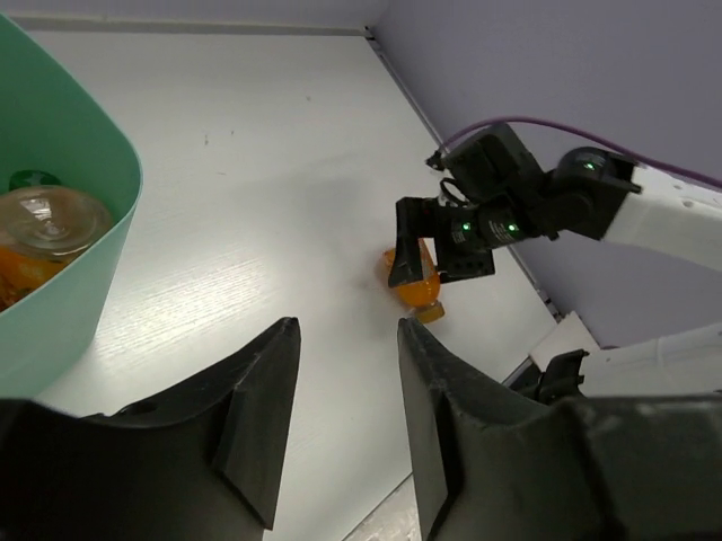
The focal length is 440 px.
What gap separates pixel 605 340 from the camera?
0.837 m

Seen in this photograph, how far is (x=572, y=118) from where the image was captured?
74.4cm

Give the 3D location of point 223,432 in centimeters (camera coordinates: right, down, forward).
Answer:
(-2.4, 2.6, 7.4)

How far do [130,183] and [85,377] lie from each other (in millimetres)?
249

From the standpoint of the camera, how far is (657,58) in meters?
0.635

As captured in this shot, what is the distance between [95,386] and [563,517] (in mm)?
468

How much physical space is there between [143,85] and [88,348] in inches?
14.33

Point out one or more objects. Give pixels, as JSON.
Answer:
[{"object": "green cap", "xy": [34, 180]}]

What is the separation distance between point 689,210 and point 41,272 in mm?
477

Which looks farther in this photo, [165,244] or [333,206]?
[333,206]

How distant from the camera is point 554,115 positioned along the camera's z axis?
763 millimetres

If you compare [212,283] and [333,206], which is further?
[333,206]

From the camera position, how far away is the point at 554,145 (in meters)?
0.778

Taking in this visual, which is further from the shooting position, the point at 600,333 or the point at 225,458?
the point at 600,333

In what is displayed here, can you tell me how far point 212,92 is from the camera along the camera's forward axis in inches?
25.10

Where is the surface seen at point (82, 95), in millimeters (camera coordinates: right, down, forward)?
(-163, -105, 252)

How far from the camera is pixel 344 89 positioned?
2.632 feet

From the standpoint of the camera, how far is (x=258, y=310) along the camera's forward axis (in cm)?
52.8
